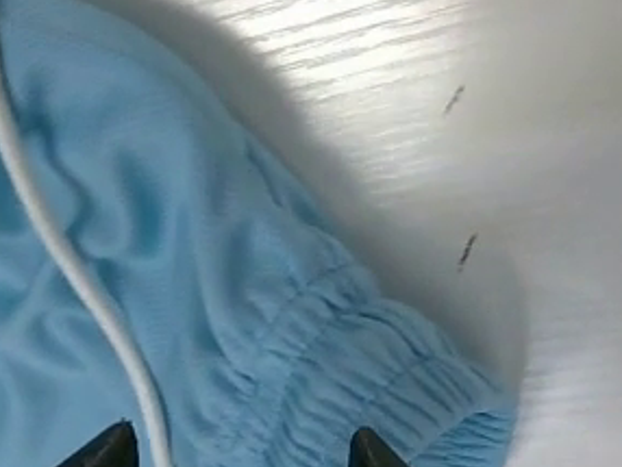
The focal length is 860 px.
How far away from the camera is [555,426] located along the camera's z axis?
21.5 cm

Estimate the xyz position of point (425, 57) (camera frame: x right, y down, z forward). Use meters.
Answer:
(0.025, -0.038, 0.196)

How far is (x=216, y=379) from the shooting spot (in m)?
0.209

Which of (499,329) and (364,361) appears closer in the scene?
(364,361)

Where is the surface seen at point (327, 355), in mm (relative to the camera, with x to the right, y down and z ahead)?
(3, 27, 187)

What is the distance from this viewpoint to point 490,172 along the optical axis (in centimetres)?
20.0

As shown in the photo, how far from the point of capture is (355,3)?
0.647ft

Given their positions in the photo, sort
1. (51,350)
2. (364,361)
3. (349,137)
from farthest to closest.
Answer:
(51,350) → (349,137) → (364,361)

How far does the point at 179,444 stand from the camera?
233 millimetres

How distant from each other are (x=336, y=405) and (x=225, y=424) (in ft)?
0.130

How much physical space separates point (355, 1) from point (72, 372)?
133mm

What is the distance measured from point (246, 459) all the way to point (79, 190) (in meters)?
0.079

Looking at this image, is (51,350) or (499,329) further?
(51,350)

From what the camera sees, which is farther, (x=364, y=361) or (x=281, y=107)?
(x=281, y=107)

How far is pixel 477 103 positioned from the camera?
7.72 inches

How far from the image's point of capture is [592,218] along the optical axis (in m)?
0.197

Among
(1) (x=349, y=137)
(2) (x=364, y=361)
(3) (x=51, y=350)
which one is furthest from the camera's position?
(3) (x=51, y=350)

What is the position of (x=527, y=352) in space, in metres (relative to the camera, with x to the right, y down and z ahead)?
(0.053, 0.030, 0.212)

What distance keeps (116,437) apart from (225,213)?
0.070m

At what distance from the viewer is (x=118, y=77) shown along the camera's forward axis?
0.196 meters

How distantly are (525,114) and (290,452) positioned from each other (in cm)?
9.2

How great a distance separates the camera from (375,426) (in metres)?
0.181
